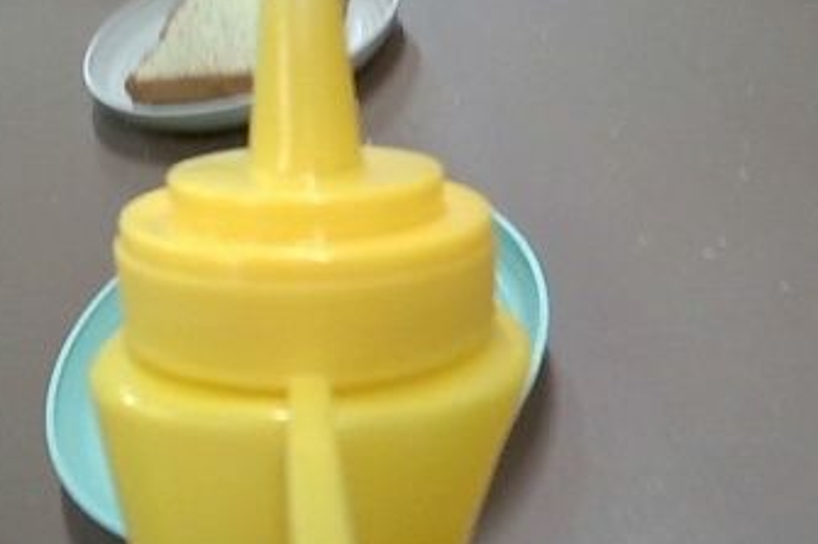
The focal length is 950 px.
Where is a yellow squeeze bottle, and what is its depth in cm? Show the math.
Location: (306, 381)
Endpoints: (99, 360), (506, 427)
Size in pixels = sqrt((506 - 99)**2 + (427 - 360)**2) = 412 px
True size ~ 3.6 cm
Distance = focal length * true size / size in pixels = 950 * 3.6 / 412 = 8.3 cm
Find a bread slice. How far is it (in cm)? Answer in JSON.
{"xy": [208, 45], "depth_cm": 56.1}
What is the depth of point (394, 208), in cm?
7.8
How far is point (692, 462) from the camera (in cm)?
32.3
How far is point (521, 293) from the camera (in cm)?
37.1
